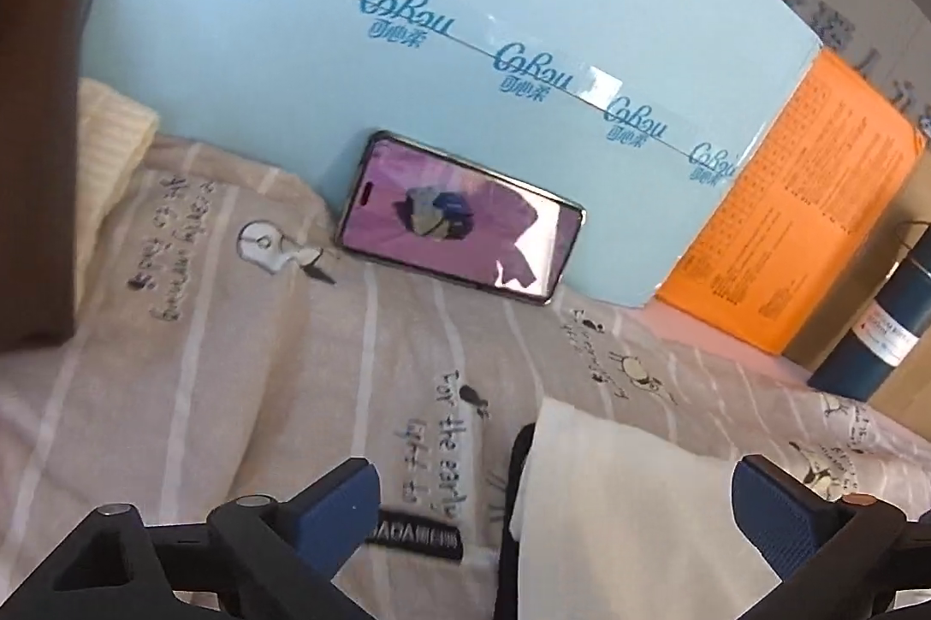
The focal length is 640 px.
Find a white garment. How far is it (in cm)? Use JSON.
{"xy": [620, 484], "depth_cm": 26.4}
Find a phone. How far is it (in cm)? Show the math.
Location: (425, 210)
Edge pixels: (440, 277), (481, 166)
Apparent size = √((481 − 440)² + (277 − 166)²) = 118 px
True size ≈ 7.3 cm
Depth = focal length × true size / apparent size = 640 × 7.3 / 118 = 39.6 cm
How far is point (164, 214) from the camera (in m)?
0.258
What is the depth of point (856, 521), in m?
0.089
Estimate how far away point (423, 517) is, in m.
0.218
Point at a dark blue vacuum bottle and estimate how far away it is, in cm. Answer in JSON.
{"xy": [920, 287], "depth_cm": 56.0}
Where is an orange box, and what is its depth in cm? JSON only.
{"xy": [839, 152], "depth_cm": 55.3}
